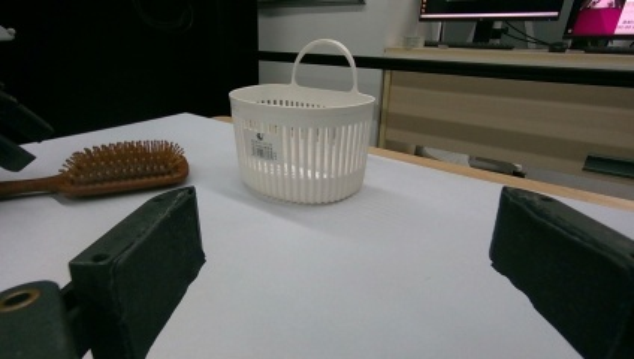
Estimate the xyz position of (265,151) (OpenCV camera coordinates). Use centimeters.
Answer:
(-4.9, -2.7, 31.6)

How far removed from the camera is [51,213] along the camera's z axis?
306mm

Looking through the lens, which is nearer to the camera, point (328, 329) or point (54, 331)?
point (54, 331)

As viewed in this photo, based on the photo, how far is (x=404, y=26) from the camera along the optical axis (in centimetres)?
154.3

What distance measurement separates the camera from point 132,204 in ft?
1.074

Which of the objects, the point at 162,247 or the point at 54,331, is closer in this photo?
the point at 54,331

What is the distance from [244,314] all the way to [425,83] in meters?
1.379

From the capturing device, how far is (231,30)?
4.972 ft

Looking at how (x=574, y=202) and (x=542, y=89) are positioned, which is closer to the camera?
(x=574, y=202)

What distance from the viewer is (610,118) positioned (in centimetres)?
109.8

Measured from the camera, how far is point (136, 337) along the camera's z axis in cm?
6.3

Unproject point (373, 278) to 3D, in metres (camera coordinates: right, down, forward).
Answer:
(0.041, 0.071, 0.231)

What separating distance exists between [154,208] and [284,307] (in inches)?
5.90

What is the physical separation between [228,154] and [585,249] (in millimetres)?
444

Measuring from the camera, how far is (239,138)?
0.337 metres

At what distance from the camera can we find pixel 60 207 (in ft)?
1.043

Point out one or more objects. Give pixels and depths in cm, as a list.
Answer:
- hairbrush (123, 169): 33.3 cm
- white slotted basket (302, 141): 29.9 cm

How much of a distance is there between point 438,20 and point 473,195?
1.594 m
